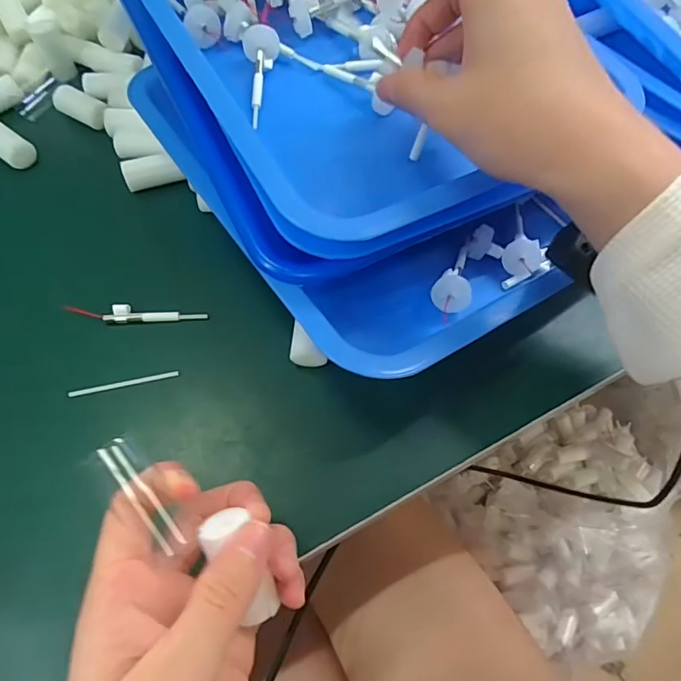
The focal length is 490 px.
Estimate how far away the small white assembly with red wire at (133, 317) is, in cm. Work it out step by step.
Edges: (69, 312), (206, 313)
Actual size ≈ 8.3 cm
Size in pixels = √((206 - 69)² + (313 - 312)²) = 137 px
Depth = focal length · actual size / size in pixels = 490 · 8.3 / 137 = 29.7 cm
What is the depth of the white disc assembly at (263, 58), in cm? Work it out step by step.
Edges: (244, 31), (256, 128)
Actual size ≈ 5.6 cm
Size in pixels = √((256 - 244)² + (128 - 31)²) = 98 px
Depth = focal length · actual size / size in pixels = 490 · 5.6 / 98 = 28.0 cm
